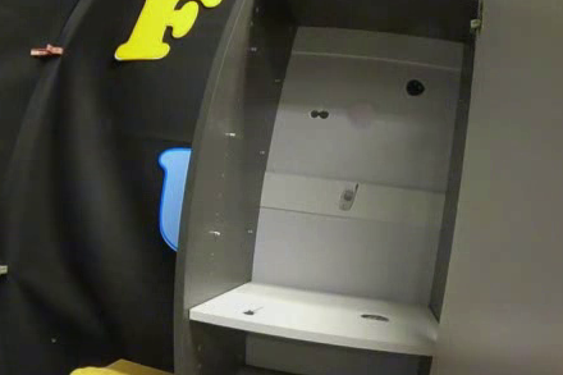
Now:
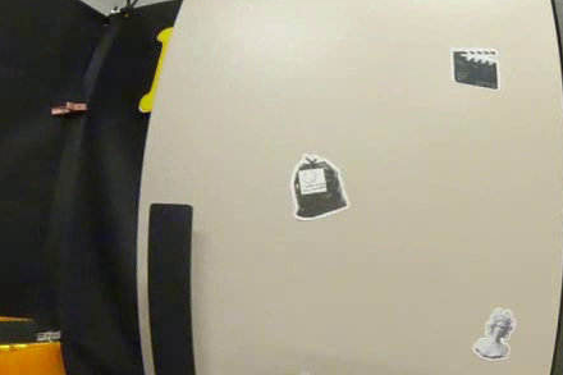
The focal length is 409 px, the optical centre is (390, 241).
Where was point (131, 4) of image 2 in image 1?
out of view
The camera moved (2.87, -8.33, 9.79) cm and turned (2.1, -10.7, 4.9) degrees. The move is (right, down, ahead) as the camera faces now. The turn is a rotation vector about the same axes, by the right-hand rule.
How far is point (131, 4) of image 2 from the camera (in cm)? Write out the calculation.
In image 1: out of view, so can't triangulate
Depth: about 88.5 cm
